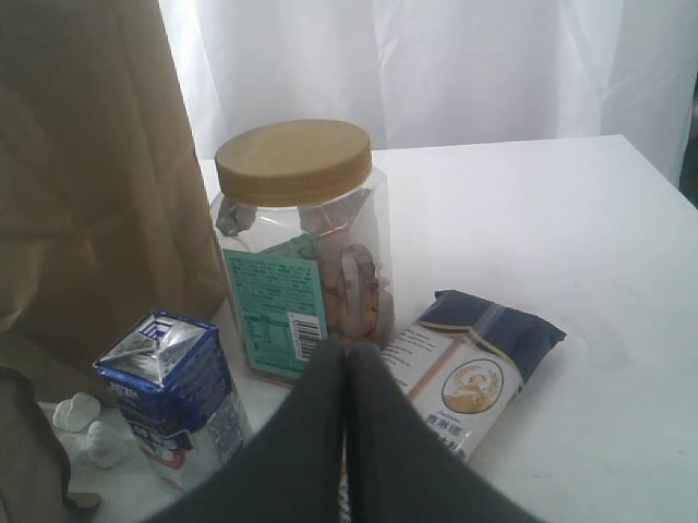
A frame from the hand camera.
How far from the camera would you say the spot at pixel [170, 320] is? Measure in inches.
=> 11.3
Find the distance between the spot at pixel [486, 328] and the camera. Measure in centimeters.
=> 37.0
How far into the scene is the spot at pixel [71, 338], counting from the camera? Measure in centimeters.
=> 36.3
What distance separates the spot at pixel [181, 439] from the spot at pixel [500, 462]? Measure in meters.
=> 0.178
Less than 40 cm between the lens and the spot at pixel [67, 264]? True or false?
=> true
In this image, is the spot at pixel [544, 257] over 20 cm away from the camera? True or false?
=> true
